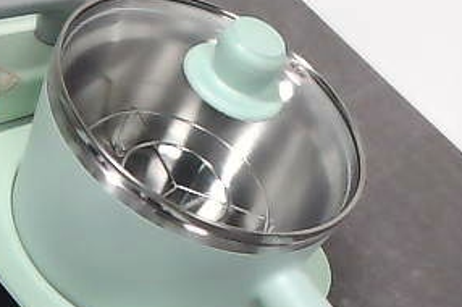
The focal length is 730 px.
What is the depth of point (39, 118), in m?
0.326
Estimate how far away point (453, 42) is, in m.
0.700
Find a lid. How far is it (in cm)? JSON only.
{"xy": [184, 107], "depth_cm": 38.8}
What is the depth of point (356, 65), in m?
0.736
